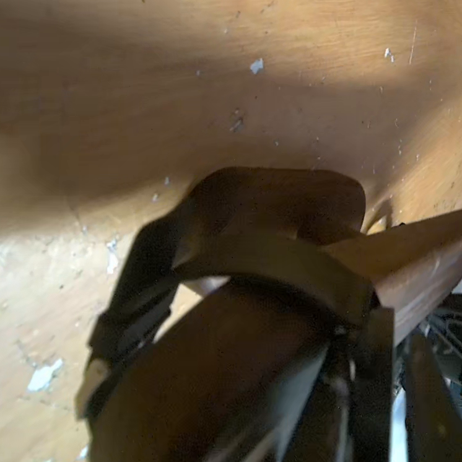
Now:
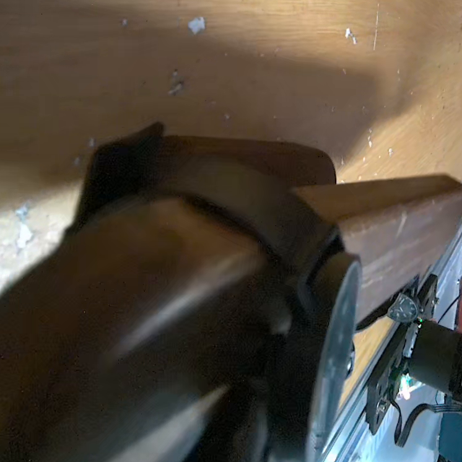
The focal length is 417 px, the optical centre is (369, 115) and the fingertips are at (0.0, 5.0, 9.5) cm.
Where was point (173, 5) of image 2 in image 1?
[238, 52]
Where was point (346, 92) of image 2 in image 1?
[381, 108]
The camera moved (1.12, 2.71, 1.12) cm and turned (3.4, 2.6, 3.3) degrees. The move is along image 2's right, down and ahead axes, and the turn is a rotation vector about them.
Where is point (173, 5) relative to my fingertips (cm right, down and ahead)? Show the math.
Match in image 1: (238, 52)
Lens distortion: small
Without the rotation = (238, 52) rotated by (-3.4, -2.6, -3.3) degrees = (215, 85)
Shift in y = 85 - 5 = 80 px
Pixels from centre = 85 - 115 = -30 px
Depth = (focal length * move down - pixels from centre * move ahead) / shift = (417 * 2.71 - (-30) * 1.12) / 80 = (1130.07 - (-33.6)) / 80 = 1163.67 / 80 = 14.5 cm
Right of the camera ≈ -6.9 cm
Down from the camera ≈ -3.6 cm
Offset = (right, down, depth) - fingertips = (-6.9, -3.6, 14.5) - (0.0, 5.0, 9.5) = (-6.9, -8.6, 5.0) cm
If I closed now, would that point be between the fingertips? no
